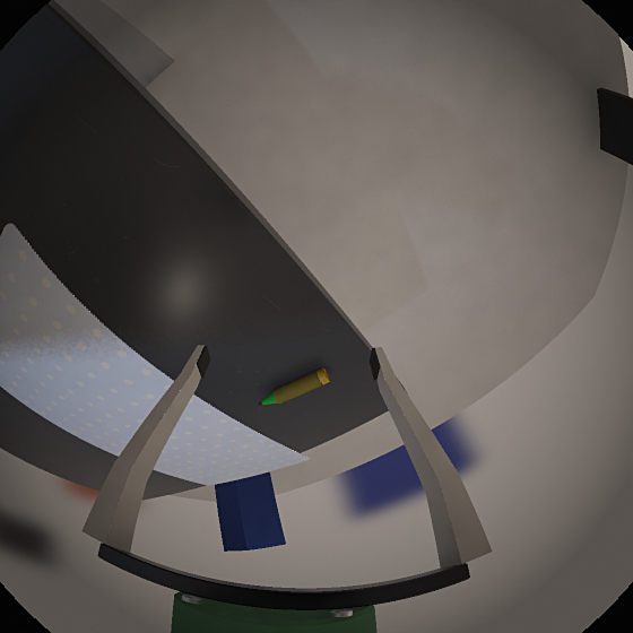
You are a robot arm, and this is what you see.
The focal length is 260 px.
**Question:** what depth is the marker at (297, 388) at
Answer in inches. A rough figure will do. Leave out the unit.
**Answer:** 11

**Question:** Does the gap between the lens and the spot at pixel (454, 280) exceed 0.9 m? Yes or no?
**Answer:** yes

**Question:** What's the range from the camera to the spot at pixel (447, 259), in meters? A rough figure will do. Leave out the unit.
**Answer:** 1.35

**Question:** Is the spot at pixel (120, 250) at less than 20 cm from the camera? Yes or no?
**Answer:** yes

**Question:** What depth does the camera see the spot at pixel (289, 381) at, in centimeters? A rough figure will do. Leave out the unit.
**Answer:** 28

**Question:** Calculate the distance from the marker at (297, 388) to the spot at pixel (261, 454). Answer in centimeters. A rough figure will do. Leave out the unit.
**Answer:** 25

